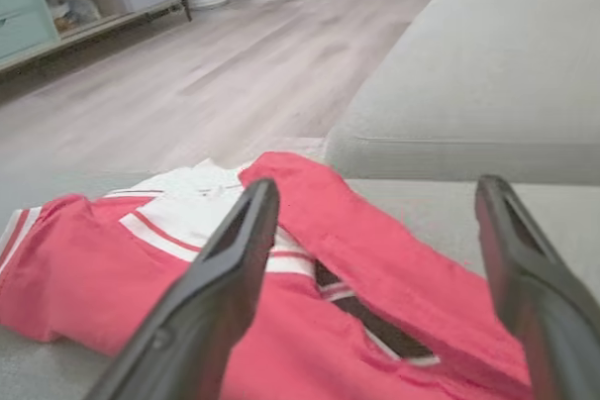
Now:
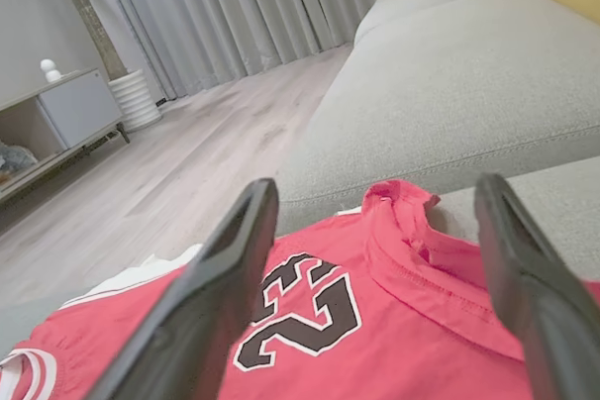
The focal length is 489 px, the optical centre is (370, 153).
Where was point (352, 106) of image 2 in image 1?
[446, 48]
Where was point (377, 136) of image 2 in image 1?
[473, 91]
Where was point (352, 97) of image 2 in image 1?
[446, 38]
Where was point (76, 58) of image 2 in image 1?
out of view
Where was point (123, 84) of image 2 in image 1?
out of view
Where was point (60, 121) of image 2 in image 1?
out of view
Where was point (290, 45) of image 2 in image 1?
out of view
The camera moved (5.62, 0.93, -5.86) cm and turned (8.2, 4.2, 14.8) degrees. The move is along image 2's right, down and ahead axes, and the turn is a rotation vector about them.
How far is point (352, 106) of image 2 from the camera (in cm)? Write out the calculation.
In image 1: (446, 48)
Lens distortion: small
Without the rotation = (446, 48) rotated by (-8.2, -4.2, -14.8) degrees = (389, 108)
Disparity in x = 389 - 352 = 37 px
Pixels from centre = 389 - 370 = 19 px
Depth = (focal length × move right - pixels from centre × move ahead) / disparity = (489 × 5.62 - 19 × (-5.86)) / 37 = (2748.18 - (-111.34)) / 37 = 2859.52 / 37 = 77.3 cm
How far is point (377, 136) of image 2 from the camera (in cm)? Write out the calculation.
In image 1: (473, 91)
Lens distortion: small
Without the rotation = (473, 91) rotated by (-8.2, -4.2, -14.8) degrees = (426, 142)
Disparity in x = 426 - 377 = 49 px
Pixels from centre = 426 - 370 = 56 px
Depth = (focal length × move right - pixels from centre × move ahead) / disparity = (489 × 5.62 - 56 × (-5.86)) / 49 = (2748.18 - (-328.16)) / 49 = 3076.34 / 49 = 62.8 cm
